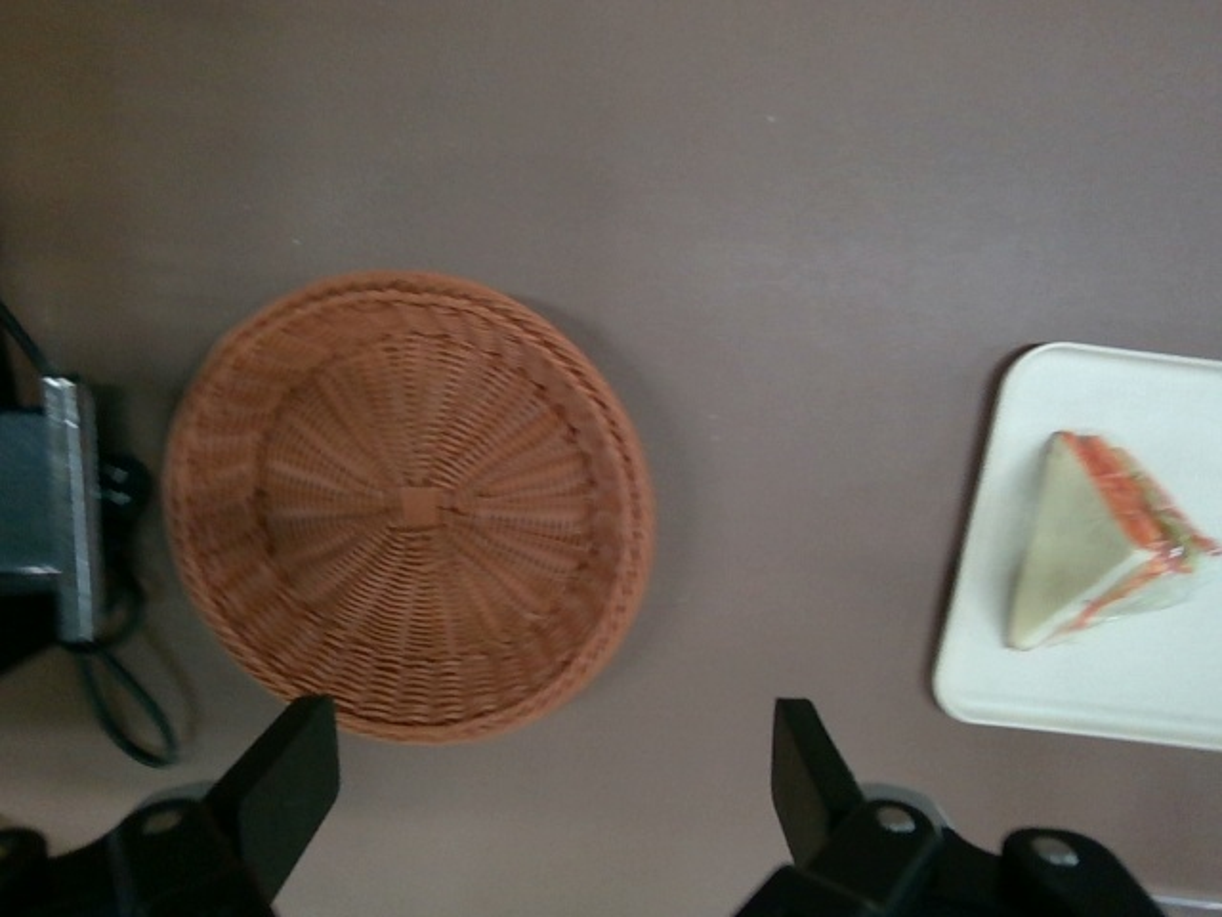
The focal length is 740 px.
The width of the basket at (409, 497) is 29.0 cm.
